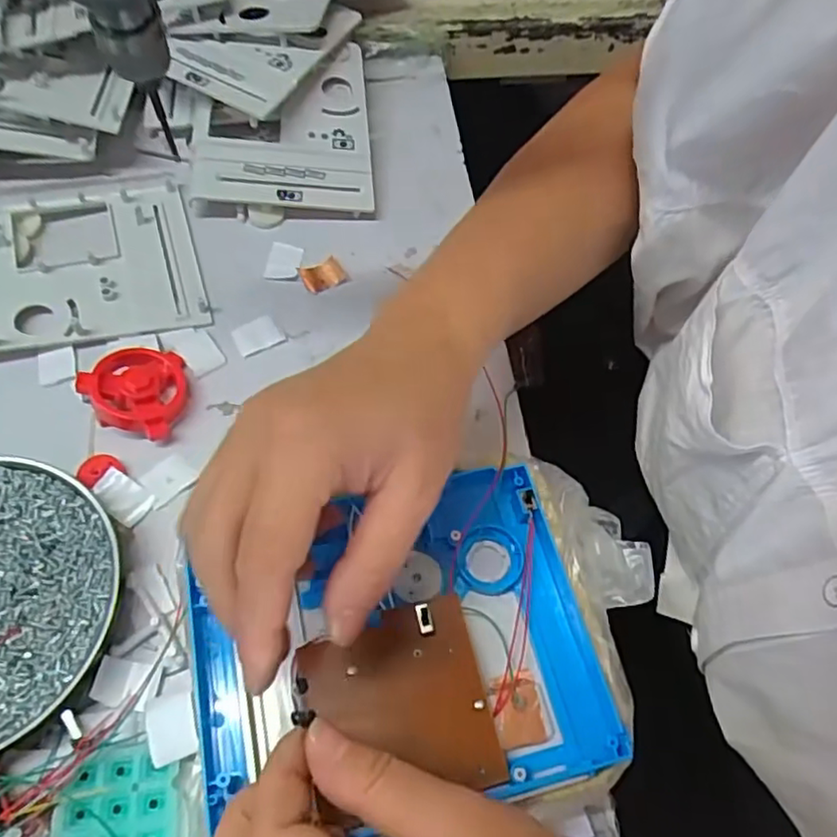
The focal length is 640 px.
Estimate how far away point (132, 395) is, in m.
0.34
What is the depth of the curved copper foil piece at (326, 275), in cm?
40.3
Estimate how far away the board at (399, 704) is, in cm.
25.9
